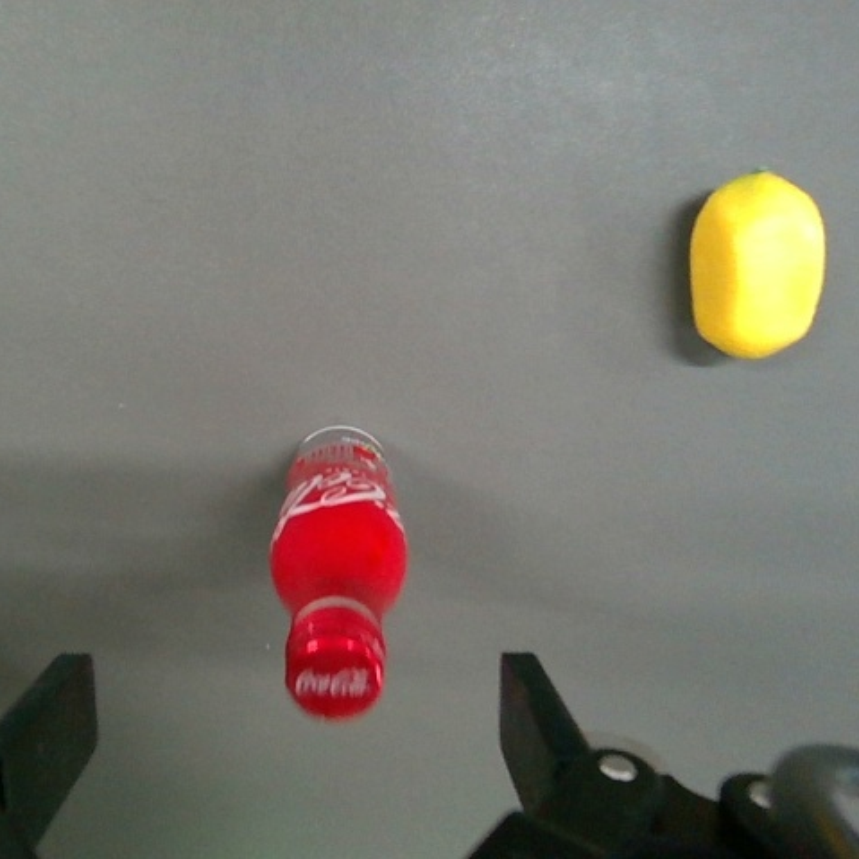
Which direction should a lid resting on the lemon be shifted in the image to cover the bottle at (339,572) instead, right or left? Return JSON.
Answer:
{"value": "left"}
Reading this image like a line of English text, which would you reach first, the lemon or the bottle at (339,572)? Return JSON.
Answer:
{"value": "the bottle"}
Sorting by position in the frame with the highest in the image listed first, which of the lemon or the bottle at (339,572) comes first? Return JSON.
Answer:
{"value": "the lemon"}
